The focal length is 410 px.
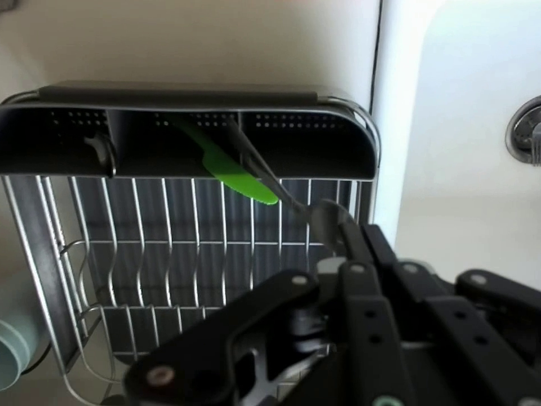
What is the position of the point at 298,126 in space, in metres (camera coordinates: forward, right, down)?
(0.377, 0.026, -0.070)

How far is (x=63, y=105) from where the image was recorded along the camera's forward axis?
29.2cm

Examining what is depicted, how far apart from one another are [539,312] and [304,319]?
6.1 cm

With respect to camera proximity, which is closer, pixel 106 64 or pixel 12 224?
pixel 106 64

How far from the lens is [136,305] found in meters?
0.503

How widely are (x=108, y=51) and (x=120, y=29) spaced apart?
0.085 ft

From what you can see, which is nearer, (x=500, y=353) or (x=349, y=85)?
(x=500, y=353)

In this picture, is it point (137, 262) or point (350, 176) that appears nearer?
point (350, 176)

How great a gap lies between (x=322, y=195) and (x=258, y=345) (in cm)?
35.0

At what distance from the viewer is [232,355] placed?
93 mm

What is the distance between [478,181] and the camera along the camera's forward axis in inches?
25.96

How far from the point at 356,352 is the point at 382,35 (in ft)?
1.293

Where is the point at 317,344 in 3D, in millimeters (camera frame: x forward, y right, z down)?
(125, 14, 43)

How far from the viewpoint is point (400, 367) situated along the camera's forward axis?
78mm

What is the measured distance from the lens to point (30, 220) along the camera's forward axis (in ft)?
1.287

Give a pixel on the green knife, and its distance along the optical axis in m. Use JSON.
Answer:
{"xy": [238, 175], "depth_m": 0.315}

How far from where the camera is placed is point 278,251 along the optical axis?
46.3 centimetres

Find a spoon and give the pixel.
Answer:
(268, 178)

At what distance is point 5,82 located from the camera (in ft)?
1.473
